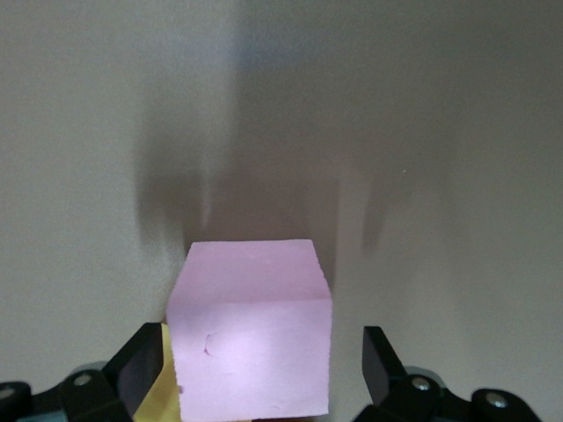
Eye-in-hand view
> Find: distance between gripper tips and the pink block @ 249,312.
Close to 4.3 cm.
